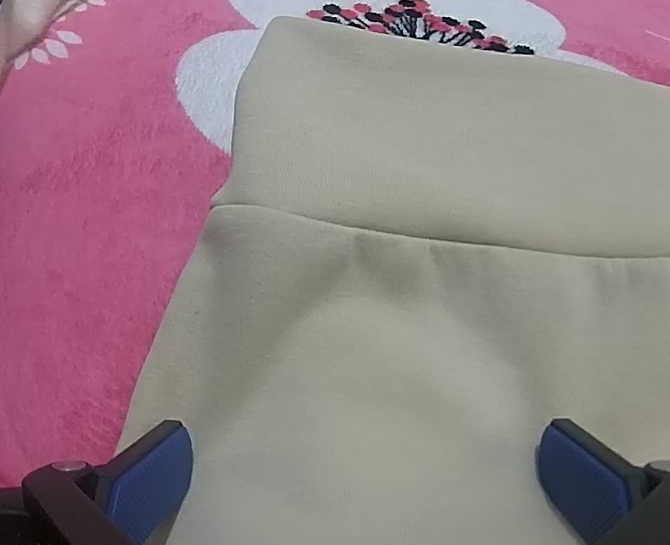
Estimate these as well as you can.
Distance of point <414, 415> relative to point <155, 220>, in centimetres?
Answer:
11cm
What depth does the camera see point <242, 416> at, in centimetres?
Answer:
15cm
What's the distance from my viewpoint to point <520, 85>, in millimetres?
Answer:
197mm
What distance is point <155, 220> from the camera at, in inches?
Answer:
8in
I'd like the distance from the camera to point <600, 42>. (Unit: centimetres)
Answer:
33cm
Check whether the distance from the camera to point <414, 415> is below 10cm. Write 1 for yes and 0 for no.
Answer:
0
